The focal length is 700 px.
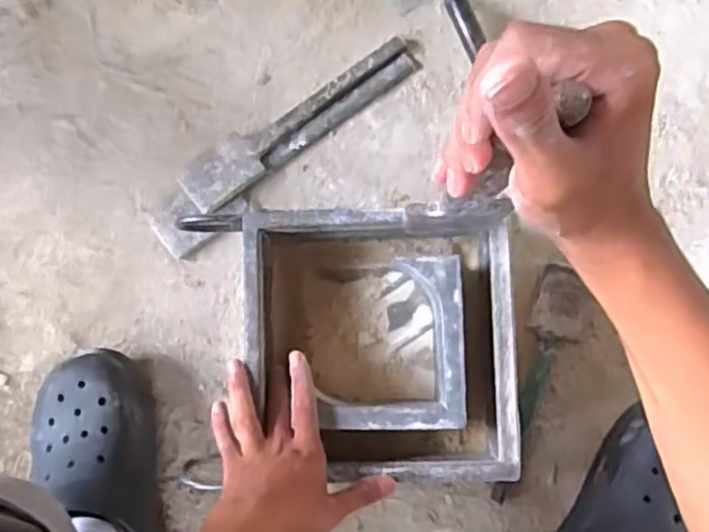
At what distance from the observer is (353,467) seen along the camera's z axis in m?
0.581

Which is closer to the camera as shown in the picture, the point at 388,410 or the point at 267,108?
the point at 388,410

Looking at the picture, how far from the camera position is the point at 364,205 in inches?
29.24

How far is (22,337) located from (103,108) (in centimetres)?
26.5

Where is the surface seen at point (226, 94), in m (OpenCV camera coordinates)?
(-0.142, -0.188, 0.774)

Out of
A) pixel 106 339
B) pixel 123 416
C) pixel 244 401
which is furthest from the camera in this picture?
pixel 106 339

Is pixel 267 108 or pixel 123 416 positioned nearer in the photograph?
pixel 123 416

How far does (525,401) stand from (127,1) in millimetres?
619

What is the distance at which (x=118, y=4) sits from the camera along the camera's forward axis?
799 mm

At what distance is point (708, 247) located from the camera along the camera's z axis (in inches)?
28.63

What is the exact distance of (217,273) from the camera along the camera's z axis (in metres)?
0.735

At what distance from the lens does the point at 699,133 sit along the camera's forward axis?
744 mm

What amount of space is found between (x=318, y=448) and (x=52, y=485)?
0.261m

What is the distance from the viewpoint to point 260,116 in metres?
0.767

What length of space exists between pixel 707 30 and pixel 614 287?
1.915 ft

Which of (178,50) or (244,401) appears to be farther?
(178,50)

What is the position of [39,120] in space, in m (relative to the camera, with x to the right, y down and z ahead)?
(-0.356, -0.163, 0.784)

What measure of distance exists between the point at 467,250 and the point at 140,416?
0.355 meters

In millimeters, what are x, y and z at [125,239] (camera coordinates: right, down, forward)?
(-246, -28, 743)

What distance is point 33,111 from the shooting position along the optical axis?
0.786 metres

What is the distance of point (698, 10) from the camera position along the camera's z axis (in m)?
0.762

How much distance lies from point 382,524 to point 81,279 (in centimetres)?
40.0

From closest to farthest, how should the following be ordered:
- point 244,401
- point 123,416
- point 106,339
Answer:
point 244,401 < point 123,416 < point 106,339
